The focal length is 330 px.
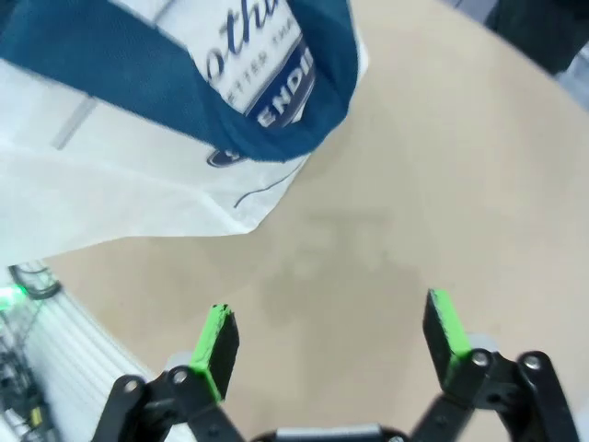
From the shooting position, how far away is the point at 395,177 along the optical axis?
332 mm

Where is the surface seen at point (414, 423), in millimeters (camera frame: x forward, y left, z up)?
(316, -134, -220)

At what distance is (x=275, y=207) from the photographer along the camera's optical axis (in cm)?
34.5

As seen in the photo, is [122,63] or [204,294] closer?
[122,63]

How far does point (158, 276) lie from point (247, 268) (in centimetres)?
10.8

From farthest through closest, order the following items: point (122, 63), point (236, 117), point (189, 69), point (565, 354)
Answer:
point (565, 354), point (236, 117), point (189, 69), point (122, 63)

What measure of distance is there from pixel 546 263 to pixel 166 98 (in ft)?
1.303

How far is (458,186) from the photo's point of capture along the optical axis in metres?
0.323

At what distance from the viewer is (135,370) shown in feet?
1.665

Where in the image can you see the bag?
(139, 157)

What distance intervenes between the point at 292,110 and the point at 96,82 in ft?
0.488

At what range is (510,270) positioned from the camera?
31.1 cm

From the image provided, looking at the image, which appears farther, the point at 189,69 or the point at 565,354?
the point at 565,354

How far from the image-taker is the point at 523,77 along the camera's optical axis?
0.317 meters

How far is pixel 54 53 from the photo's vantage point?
88 mm

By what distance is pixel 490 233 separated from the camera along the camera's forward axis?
1.036 feet

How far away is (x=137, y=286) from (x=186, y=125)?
0.278 m

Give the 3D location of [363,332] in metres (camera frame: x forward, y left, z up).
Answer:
(0.329, -0.070, -0.108)
